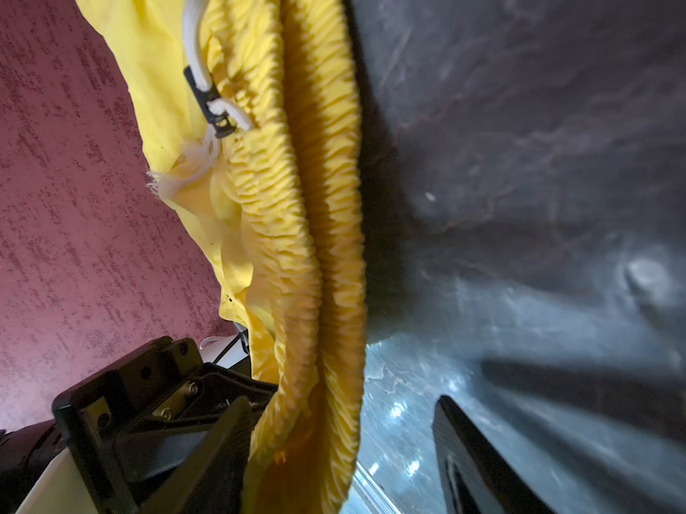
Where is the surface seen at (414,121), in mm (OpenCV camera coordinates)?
(18, -31, 70)

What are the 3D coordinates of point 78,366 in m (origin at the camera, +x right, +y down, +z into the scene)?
(-0.566, 0.220, 0.616)

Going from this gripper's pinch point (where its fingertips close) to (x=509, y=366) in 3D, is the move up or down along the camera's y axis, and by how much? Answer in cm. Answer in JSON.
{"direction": "up", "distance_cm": 2.1}

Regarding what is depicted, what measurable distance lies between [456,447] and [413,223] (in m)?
0.056

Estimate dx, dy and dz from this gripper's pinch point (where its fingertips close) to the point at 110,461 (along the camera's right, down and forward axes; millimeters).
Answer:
(-103, 38, 36)

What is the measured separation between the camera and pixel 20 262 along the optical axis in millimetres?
547

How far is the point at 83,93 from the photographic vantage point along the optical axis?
0.565 meters

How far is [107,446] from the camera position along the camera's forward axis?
0.429 feet

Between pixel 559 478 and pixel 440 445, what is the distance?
1.22 inches

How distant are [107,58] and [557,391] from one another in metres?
0.848

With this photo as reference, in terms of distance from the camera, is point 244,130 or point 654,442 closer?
point 654,442

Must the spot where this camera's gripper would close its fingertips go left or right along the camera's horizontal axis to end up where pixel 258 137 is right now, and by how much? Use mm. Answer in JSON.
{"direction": "left", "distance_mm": 23}

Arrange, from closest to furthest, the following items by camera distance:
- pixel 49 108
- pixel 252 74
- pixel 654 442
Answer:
pixel 654 442 → pixel 252 74 → pixel 49 108

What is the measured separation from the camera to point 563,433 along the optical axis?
0.240 ft

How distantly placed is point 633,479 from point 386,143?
0.091 meters

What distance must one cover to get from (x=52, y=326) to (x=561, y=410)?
830 mm

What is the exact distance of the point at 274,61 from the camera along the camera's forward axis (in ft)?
0.247

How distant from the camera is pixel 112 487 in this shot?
0.442ft

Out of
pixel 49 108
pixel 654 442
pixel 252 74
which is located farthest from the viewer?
pixel 49 108

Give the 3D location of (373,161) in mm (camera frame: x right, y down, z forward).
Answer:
(9, -27, 88)

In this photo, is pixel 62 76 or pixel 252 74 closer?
pixel 252 74

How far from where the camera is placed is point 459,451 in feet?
0.238

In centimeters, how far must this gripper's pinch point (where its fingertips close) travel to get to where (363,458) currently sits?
18.5

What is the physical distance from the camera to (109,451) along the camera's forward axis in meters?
0.131

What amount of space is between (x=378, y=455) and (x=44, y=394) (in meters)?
0.757

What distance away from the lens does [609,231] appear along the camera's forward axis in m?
0.049

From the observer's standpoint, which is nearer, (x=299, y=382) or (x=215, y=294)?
(x=299, y=382)
